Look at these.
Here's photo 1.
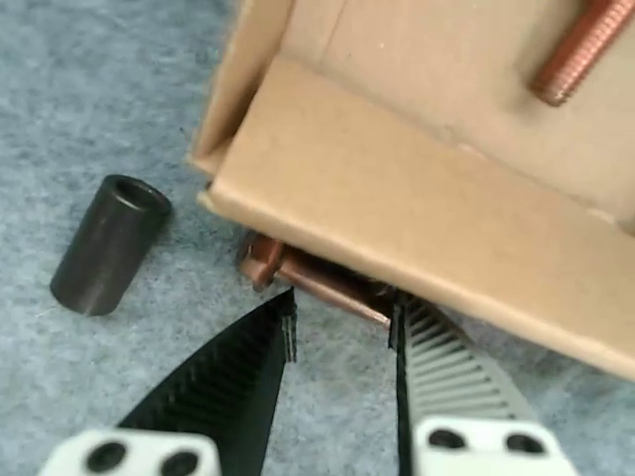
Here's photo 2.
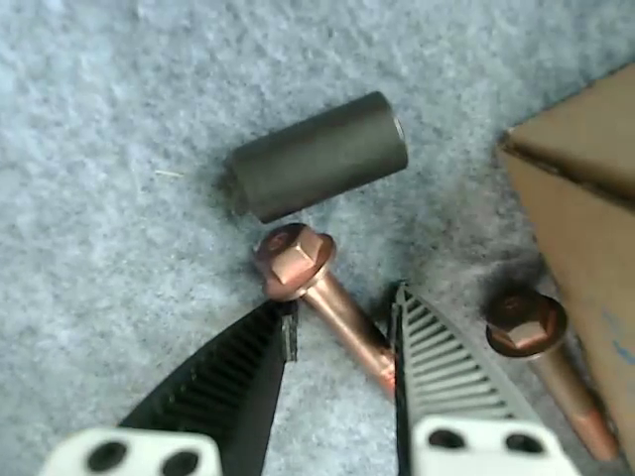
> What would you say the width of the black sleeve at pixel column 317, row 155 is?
Approximately 0.7 inches
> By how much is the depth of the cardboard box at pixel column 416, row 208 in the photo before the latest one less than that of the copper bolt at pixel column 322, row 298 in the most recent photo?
1.1 inches
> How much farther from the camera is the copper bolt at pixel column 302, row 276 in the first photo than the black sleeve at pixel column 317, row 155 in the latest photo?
1.3 inches
